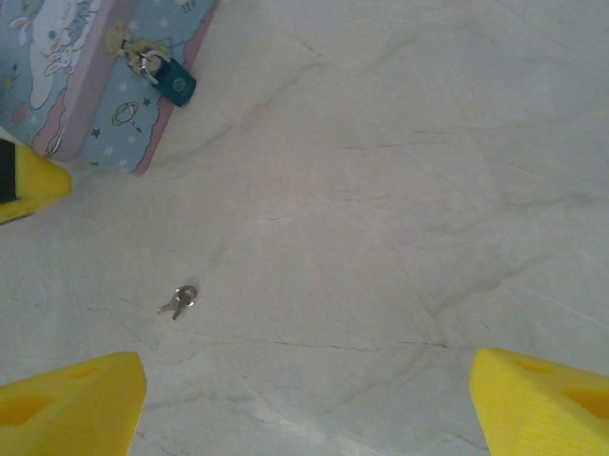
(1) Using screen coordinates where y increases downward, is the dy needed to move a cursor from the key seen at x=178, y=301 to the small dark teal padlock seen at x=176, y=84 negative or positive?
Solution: negative
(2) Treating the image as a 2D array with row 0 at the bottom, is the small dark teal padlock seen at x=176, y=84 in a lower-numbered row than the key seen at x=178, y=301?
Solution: no
